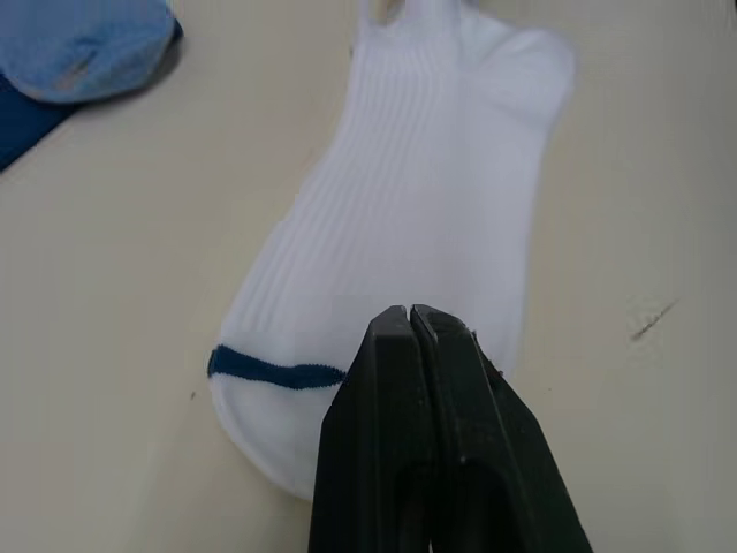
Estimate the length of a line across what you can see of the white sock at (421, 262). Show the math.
True size ≈ 8.6 cm
Edges: (292, 207), (523, 307)
Size in the image = √((523 − 292)² + (307 − 207)²) = 252 px
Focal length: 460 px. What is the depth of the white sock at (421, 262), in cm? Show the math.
Distance = focal length × true size / size in the image = 460 × 8.6 / 252 = 15.7 cm
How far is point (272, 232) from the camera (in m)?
0.160
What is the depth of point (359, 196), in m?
0.165
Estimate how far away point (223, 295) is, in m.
0.146
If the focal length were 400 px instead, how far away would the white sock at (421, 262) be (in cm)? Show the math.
Distance = focal length × true size / size in the image = 400 × 8.6 / 252 = 13.7 cm
